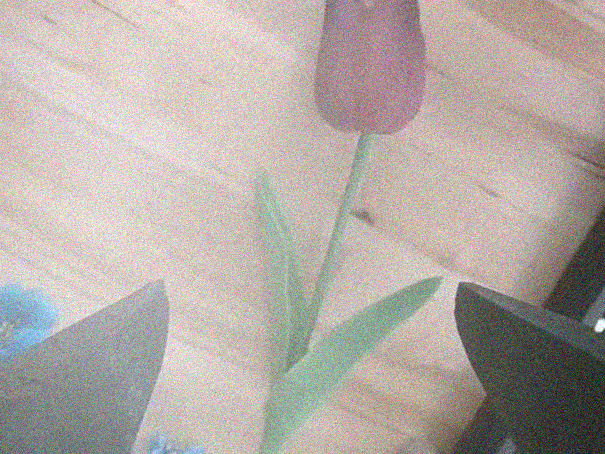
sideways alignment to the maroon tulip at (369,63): right 0.016 m
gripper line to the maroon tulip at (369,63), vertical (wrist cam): up 0.059 m
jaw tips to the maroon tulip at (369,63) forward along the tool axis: 0.038 m
